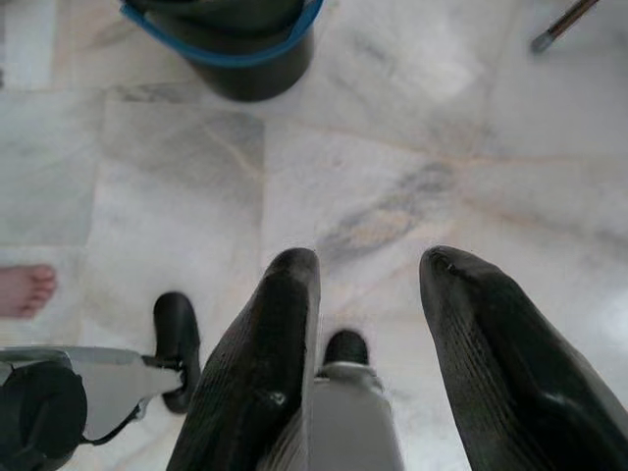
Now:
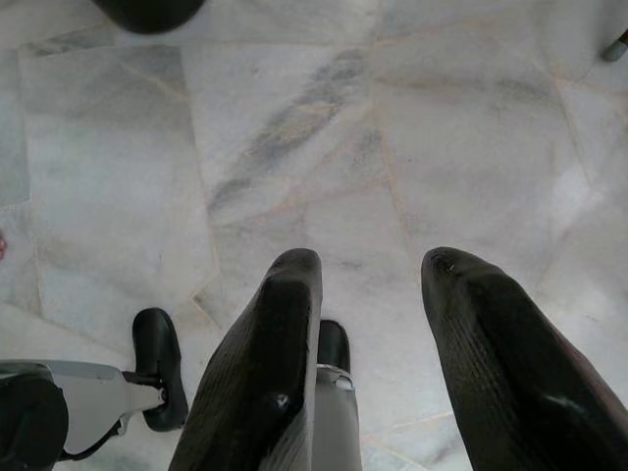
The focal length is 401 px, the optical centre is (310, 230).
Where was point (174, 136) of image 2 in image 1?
[241, 214]
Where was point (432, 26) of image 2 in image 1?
[534, 155]
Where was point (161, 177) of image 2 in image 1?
[220, 253]
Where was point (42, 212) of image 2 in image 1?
[96, 261]
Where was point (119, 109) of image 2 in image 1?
[192, 172]
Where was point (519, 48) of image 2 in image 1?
[626, 198]
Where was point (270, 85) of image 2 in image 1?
[350, 182]
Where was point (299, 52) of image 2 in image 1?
[388, 154]
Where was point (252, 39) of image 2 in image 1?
[341, 129]
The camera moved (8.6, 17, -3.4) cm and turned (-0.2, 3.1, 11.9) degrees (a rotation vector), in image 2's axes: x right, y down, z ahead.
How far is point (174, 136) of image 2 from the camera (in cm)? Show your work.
Match in image 1: (241, 214)
Lens distortion: small
Corrected for the turn = (241, 214) rotated by (0.2, -3.1, -11.9) degrees = (217, 229)
Parallax in y = 229 - 136 = 93 px
Pixels from centre = 229 - 230 = -1 px
Depth = (focal length * move down - pixels from centre * move ahead) / parallax = (401 * 17 - (-1) * (-3.4)) / 93 = (6817 - 3.4) / 93 = 6813.6 / 93 = 73.3 cm
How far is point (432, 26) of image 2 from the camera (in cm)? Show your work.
Match in image 1: (534, 155)
Lens distortion: small
Corrected for the turn = (534, 155) rotated by (0.2, -3.1, -11.9) degrees = (487, 114)
Parallax in y = 114 - 26 = 88 px
Pixels from centre = 114 - 230 = -116 px
Depth = (focal length * move down - pixels from centre * move ahead) / parallax = (401 * 17 - (-116) * (-3.4)) / 88 = (6817 - 394.4) / 88 = 6422.6 / 88 = 73.0 cm
